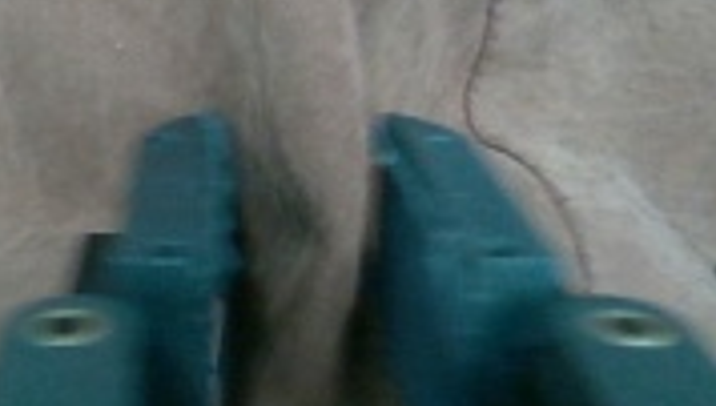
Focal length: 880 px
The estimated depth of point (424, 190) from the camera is 9.4 centimeters.
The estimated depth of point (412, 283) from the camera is 9.0 centimeters.
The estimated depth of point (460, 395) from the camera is 8.3 centimeters.
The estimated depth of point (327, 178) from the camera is 10.3 centimeters.
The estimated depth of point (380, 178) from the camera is 10.4 centimeters.
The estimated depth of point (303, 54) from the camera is 10.0 centimeters.
